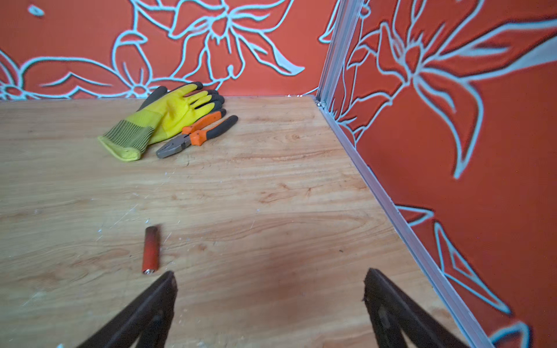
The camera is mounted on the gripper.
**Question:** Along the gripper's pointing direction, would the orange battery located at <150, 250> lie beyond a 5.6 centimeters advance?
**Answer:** Yep

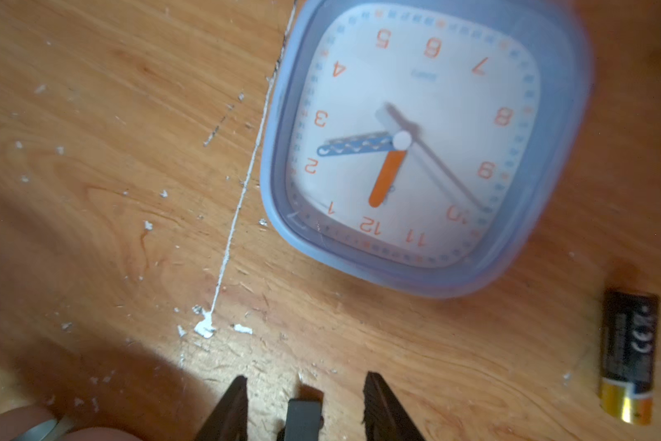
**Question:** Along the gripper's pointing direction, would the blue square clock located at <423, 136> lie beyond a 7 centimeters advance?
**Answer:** Nope

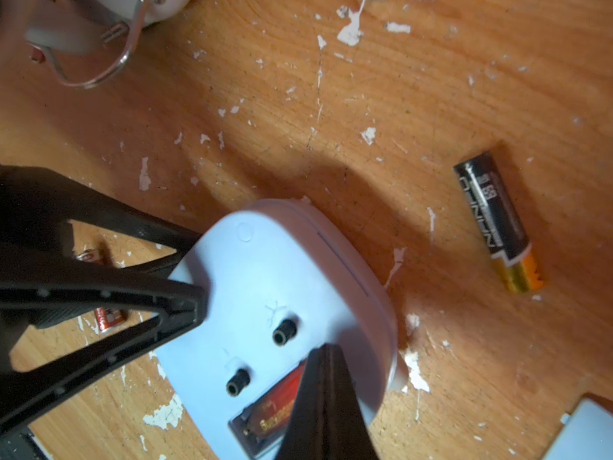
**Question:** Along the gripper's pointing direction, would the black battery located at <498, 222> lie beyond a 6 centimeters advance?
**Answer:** Nope

